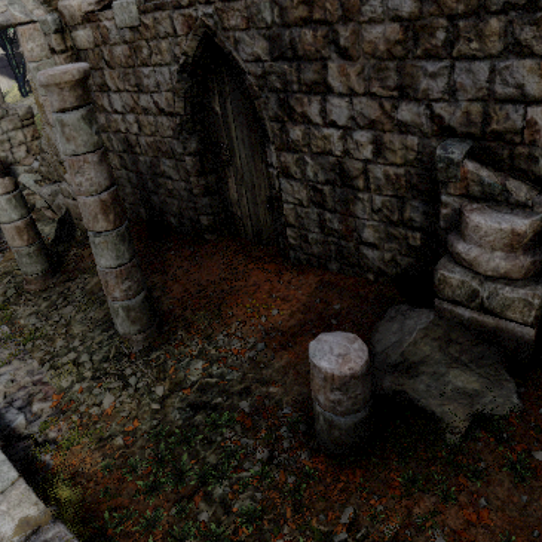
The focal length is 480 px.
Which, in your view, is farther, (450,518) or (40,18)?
(40,18)

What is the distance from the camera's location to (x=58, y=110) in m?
5.24

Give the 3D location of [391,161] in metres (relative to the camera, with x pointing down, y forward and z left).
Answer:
(-1.39, 5.85, -1.49)

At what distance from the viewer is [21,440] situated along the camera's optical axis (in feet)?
19.2

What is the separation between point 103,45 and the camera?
827 cm

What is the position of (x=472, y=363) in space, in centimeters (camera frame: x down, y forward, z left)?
(94, 514, -211)

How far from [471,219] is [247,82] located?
12.2ft

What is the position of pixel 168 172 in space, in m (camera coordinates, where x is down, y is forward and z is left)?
(-1.91, 8.94, 1.97)

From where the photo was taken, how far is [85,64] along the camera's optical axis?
205 inches

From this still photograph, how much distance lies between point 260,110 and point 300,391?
3.94m

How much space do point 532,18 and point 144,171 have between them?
23.7 feet

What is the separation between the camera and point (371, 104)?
5643mm

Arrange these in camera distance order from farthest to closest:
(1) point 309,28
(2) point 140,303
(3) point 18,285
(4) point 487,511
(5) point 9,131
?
(5) point 9,131, (3) point 18,285, (2) point 140,303, (1) point 309,28, (4) point 487,511

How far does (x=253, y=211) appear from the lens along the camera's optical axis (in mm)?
8300

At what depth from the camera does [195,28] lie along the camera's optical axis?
266 inches

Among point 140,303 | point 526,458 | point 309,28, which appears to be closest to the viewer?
point 526,458

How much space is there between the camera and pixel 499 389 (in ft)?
16.0

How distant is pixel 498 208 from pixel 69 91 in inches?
190

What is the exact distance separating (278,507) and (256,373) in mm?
1710

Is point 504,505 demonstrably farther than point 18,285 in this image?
No

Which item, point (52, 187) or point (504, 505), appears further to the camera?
point (52, 187)

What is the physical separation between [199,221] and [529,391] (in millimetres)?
6089

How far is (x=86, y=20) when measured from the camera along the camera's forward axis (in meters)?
8.23
